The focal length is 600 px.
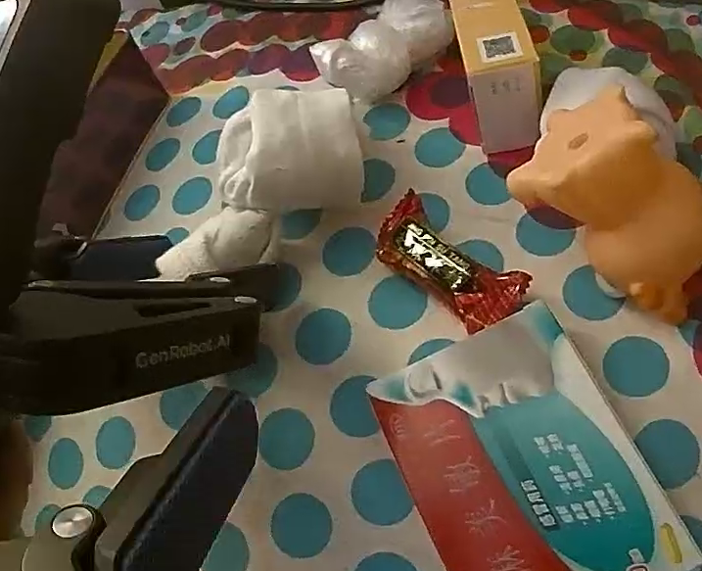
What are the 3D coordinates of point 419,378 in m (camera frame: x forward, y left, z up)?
(0.201, -0.022, -0.031)

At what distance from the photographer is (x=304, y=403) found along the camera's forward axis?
0.768 feet

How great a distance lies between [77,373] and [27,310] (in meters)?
0.02

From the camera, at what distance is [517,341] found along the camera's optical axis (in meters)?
0.20

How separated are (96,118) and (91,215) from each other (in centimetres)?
5.2

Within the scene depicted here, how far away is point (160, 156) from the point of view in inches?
13.19

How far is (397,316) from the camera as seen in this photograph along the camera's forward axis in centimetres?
23.9

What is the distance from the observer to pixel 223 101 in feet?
1.12

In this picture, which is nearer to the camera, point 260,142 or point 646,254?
point 646,254

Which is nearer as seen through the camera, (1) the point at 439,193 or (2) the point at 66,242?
(2) the point at 66,242

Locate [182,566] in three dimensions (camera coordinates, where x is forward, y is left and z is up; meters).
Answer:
(0.089, 0.029, -0.045)

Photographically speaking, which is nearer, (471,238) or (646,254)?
(646,254)

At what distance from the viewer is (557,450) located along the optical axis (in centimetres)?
17.4

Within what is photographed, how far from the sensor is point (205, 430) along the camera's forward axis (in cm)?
10.4

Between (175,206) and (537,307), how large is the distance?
198 millimetres

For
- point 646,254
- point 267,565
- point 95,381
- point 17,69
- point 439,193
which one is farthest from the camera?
point 439,193

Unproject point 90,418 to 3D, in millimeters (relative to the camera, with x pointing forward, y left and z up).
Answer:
(264, 126, -64)

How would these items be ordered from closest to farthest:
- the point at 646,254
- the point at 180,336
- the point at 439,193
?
the point at 180,336
the point at 646,254
the point at 439,193

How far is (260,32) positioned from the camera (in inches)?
14.42

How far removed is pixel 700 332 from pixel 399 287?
0.391ft

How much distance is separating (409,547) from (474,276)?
0.10 meters

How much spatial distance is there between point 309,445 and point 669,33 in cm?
26.6

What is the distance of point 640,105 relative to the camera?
0.20 m
